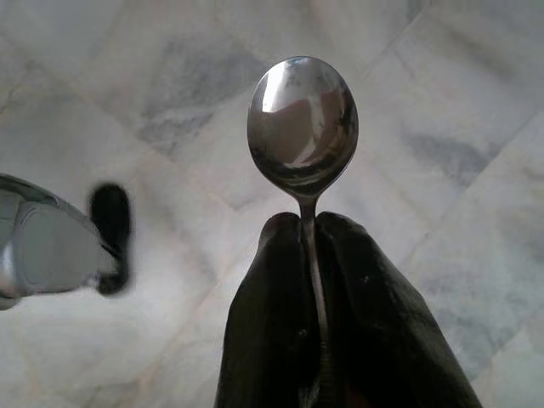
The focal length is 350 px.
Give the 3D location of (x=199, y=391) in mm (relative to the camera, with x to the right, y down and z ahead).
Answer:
(-139, 363, 648)

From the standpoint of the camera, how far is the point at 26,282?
271 mm

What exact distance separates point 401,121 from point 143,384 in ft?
2.319

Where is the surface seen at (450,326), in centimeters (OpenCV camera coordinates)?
(37.5, 26.7, 72.0)

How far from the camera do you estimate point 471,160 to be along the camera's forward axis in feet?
2.337

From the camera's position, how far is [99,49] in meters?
0.605

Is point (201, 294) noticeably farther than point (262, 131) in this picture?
Yes

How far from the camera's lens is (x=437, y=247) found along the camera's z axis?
0.708 metres

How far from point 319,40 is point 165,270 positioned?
52.5 centimetres

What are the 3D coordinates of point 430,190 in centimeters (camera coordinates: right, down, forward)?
(32.4, -1.9, 70.0)

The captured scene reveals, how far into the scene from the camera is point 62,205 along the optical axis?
328 millimetres

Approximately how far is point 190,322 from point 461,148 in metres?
0.645

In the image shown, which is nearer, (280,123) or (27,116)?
(280,123)

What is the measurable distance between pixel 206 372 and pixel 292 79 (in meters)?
0.667

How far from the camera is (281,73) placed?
10.7 cm

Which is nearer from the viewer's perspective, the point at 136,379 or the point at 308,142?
the point at 308,142

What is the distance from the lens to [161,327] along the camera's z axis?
63.4 centimetres

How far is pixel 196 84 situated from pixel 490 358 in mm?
832

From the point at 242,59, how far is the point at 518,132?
60.3 cm

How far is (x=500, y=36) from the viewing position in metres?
0.744

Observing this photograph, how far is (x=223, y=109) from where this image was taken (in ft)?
2.098
